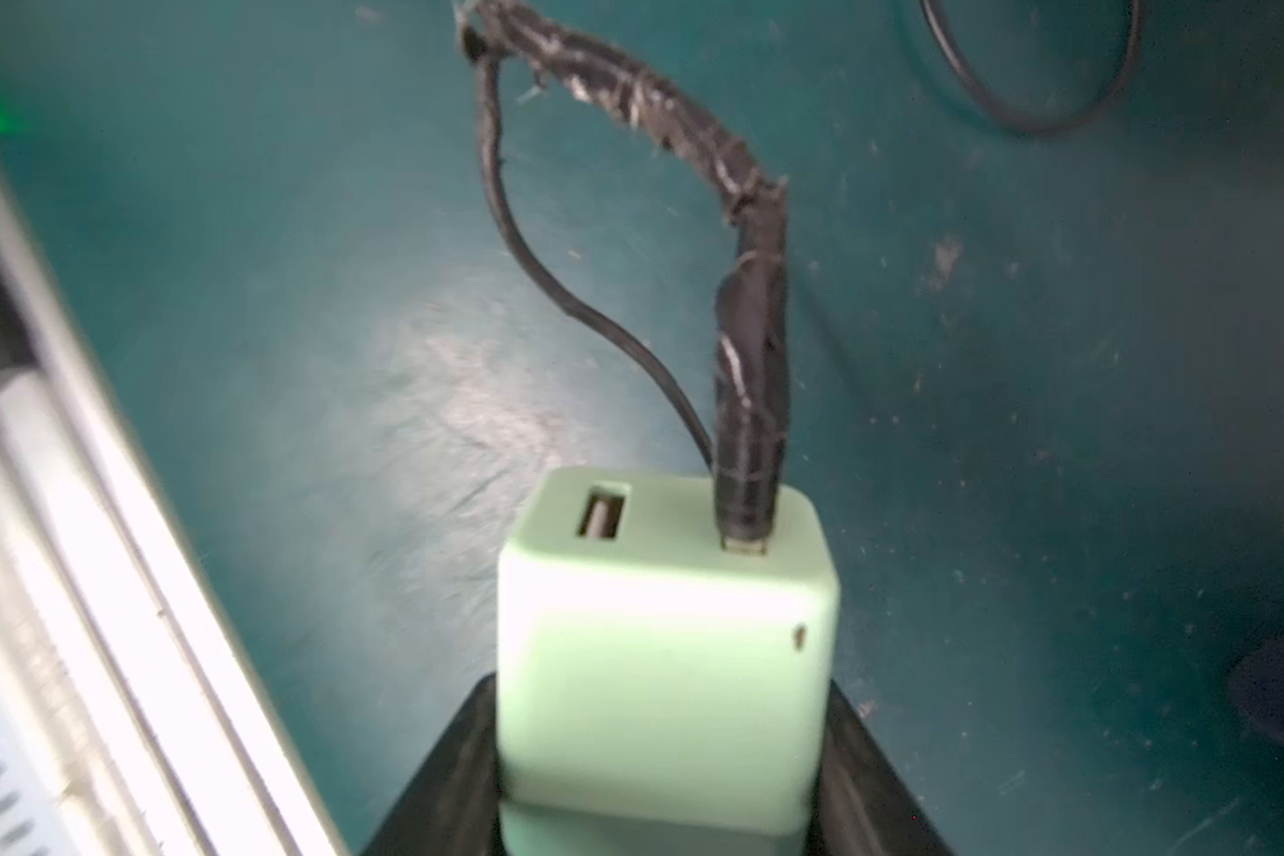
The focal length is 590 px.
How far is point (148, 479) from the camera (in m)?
0.208
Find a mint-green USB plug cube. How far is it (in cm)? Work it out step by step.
Pixel: (665, 643)
Edges: (499, 660), (826, 698)
Apparent size = √((826 - 499)² + (698 - 660)²) = 329 px
True size ≈ 4.0 cm
Distance = focal length · true size / apparent size = 590 · 4.0 / 329 = 7.2 cm
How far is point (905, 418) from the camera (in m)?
0.174
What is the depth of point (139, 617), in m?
0.207
